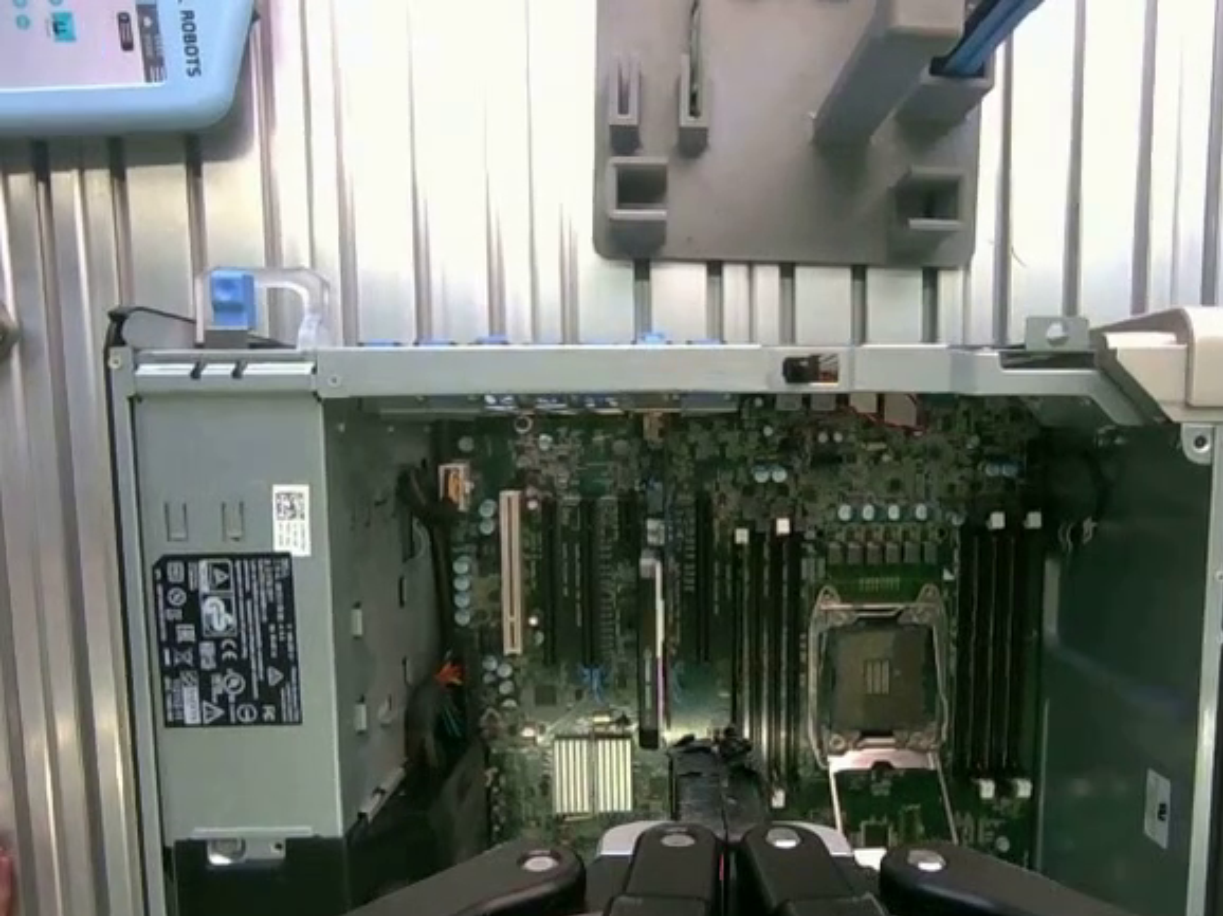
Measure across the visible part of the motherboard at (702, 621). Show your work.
Real span ≈ 32.2 cm
Edges: (447, 615), (1037, 631)
Apparent span = √((1037 - 447)² + (631 - 615)²) = 590 px
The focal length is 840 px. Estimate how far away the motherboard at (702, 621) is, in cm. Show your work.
Depth = focal length × real span / apparent span = 840 × 32.2 / 590 = 45.8 cm
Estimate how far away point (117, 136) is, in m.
0.445
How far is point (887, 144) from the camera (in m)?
0.448
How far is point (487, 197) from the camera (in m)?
0.450
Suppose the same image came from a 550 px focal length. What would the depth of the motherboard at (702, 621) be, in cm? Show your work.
Depth = focal length × real span / apparent span = 550 × 32.2 / 590 = 30.0 cm
